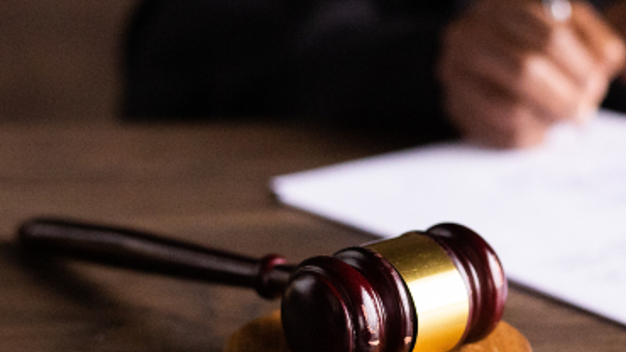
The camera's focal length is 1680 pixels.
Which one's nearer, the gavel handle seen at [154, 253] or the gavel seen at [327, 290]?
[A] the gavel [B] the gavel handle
[A] the gavel

